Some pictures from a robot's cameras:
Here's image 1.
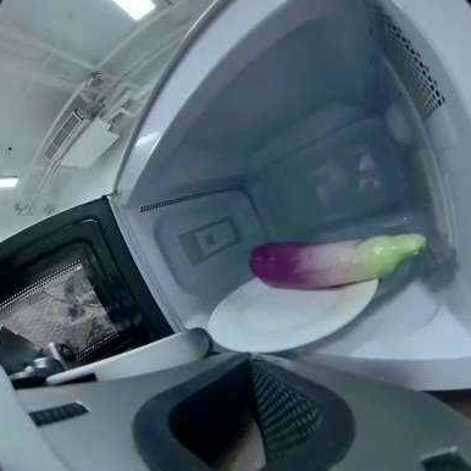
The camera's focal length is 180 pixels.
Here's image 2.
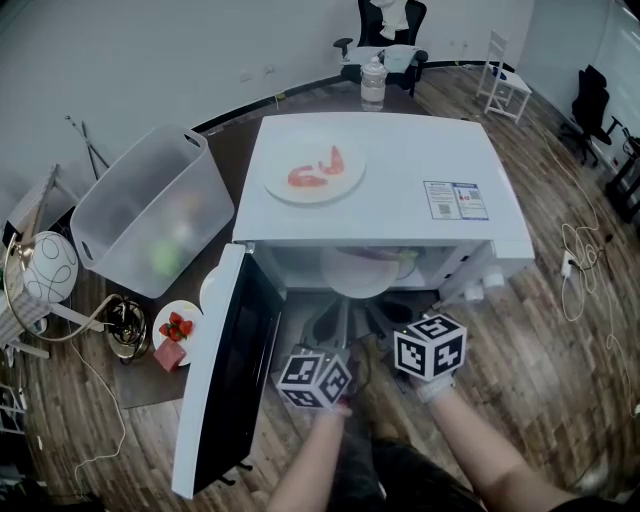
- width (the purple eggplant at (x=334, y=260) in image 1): 4 cm
